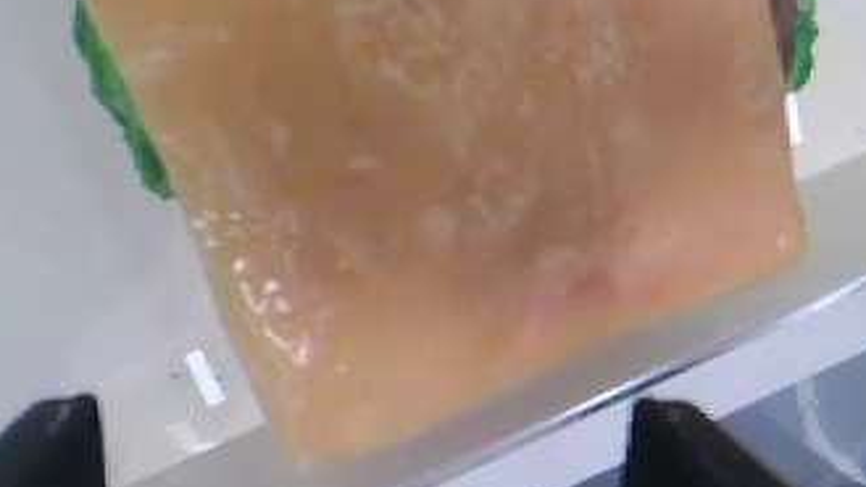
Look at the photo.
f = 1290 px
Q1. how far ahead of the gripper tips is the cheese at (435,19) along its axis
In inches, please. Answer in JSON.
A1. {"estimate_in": 2.1}

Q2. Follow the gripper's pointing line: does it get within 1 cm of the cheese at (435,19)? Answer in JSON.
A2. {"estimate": false}

